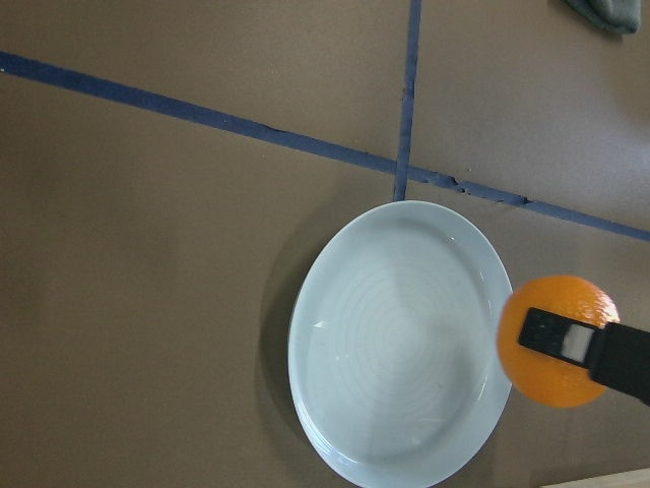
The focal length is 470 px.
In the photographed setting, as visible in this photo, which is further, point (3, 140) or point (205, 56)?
point (205, 56)

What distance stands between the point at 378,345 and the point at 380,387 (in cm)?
2.8

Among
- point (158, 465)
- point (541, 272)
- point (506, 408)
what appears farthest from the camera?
point (541, 272)

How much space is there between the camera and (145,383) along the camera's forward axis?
0.247 m

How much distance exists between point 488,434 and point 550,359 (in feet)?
0.384

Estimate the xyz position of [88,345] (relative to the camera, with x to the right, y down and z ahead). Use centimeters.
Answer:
(-11.8, 4.9, 23.5)

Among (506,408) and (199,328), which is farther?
(506,408)

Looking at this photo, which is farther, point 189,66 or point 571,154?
point 571,154

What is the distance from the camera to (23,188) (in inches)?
8.80

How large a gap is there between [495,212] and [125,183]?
0.271 meters

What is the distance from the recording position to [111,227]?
241 millimetres

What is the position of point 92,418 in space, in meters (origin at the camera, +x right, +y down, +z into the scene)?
(-0.116, 0.086, 0.235)

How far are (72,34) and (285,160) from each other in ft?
0.417

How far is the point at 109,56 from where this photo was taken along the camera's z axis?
0.795 feet

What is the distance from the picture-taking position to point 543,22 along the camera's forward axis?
0.409 meters

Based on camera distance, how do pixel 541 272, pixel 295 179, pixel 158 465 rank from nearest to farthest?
pixel 158 465, pixel 295 179, pixel 541 272

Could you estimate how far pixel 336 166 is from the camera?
305mm

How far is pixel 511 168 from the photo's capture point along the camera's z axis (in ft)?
1.260

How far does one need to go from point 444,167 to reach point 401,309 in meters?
0.111

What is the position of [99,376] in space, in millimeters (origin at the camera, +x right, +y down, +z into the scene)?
(-114, 65, 237)

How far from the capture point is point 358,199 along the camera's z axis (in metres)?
0.313

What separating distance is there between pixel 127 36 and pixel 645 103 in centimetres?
49.5

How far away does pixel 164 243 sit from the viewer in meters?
0.253
